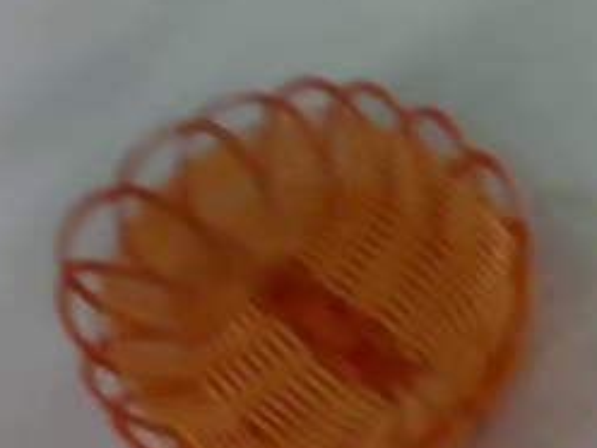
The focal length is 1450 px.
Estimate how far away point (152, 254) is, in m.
0.494
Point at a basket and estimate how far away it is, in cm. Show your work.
Pixel: (297, 283)
Edges: (90, 387), (517, 198)
Span in the image = sqrt((517 - 90)^2 + (387 - 198)^2) = 467 px
Real span: about 15.5 cm
Distance = focal length * real span / span in the image = 1450 * 15.5 / 467 = 48.1 cm
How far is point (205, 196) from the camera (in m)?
0.497
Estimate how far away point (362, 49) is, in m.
0.545
